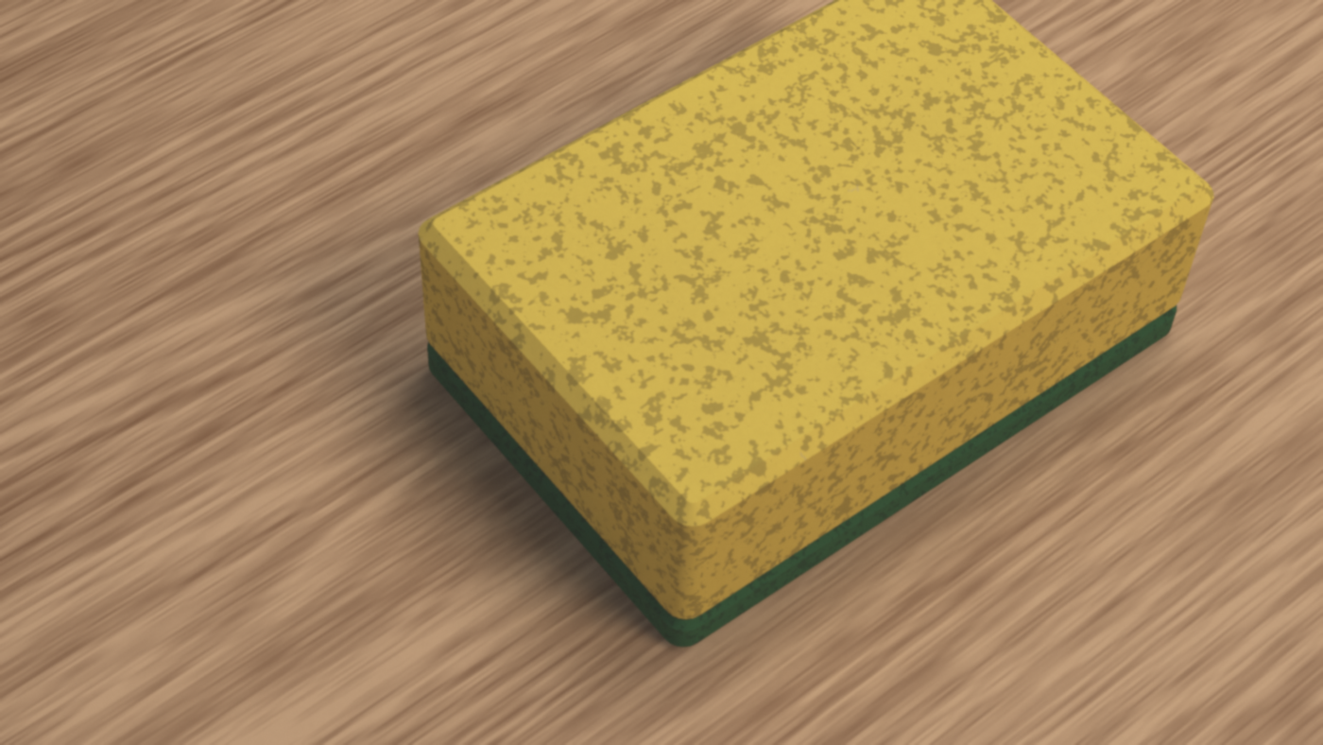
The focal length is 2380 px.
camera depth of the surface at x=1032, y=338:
31.0 centimetres
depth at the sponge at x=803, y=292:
30.4 centimetres
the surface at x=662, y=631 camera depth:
30.7 centimetres
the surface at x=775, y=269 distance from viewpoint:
30.6 centimetres
